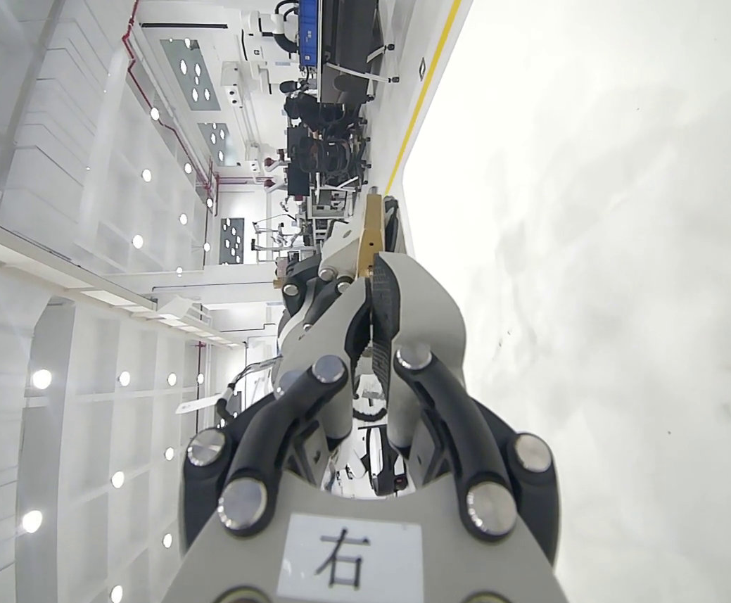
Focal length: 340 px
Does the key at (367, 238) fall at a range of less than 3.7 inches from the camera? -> No.
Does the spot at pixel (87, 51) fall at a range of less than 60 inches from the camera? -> No.
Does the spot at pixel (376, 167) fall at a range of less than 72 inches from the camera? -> No.
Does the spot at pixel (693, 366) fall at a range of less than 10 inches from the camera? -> Yes.
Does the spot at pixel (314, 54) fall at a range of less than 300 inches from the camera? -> Yes.
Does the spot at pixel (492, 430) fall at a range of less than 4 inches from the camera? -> Yes.
